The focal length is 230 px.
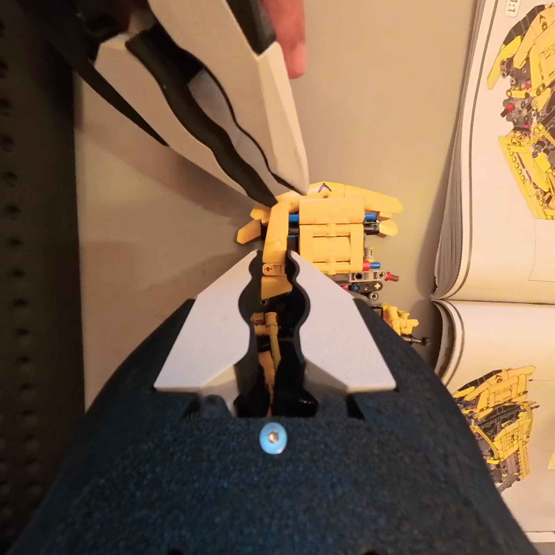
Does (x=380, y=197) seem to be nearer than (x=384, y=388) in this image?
No

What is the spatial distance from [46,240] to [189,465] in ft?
0.652

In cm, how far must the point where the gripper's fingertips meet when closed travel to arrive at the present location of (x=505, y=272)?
16.9

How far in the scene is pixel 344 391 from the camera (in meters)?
0.063

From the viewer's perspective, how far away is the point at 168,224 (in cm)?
18.1

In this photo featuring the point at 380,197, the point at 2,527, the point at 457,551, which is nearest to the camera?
the point at 457,551

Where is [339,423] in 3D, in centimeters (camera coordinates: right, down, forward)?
(1.4, 3.2, 5.2)

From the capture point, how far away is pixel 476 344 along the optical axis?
0.559ft

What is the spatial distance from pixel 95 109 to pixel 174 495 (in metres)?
0.229

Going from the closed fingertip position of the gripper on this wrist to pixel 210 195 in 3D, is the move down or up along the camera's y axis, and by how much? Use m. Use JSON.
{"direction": "up", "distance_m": 0.048}

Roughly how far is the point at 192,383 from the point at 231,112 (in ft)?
0.338

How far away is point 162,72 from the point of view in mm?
97

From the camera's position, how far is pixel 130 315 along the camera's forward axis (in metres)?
0.191

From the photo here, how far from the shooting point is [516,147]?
0.173 meters

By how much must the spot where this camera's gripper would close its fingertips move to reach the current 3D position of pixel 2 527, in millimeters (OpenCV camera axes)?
(-225, 221, 39)

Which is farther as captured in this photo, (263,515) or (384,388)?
(384,388)

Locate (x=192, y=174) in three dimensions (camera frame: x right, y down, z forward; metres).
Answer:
(-0.064, -0.078, 0.176)

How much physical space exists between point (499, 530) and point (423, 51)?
0.253 meters

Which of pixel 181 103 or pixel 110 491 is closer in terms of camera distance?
pixel 110 491

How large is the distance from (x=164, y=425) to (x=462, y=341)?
19.8cm

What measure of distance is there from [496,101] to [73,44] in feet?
0.850

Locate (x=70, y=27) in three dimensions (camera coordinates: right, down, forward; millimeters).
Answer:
(-81, -98, 91)

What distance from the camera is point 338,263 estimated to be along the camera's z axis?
148 mm

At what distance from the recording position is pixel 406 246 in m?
0.191

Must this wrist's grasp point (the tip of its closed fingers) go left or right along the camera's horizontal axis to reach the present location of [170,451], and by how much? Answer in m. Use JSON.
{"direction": "left", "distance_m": 0.021}

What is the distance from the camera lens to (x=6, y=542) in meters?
0.194

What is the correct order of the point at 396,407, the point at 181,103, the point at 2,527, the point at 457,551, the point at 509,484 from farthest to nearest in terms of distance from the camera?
1. the point at 509,484
2. the point at 2,527
3. the point at 181,103
4. the point at 396,407
5. the point at 457,551
